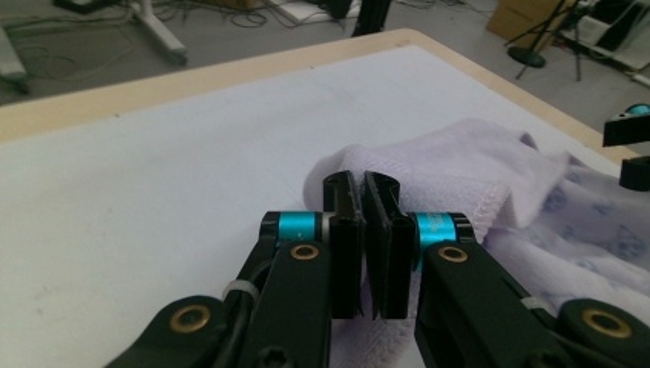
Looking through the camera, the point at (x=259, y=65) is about 38.3 centimeters away.
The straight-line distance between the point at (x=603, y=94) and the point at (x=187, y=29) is 258.5 centimeters.
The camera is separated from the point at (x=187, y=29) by 170.8 centimeters.
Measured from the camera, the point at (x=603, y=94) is 216.7 centimeters away.
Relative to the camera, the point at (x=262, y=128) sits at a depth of 28.5 centimeters.
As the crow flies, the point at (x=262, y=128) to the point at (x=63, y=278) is 17.0 centimeters.
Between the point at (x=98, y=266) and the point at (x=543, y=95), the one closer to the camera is the point at (x=98, y=266).
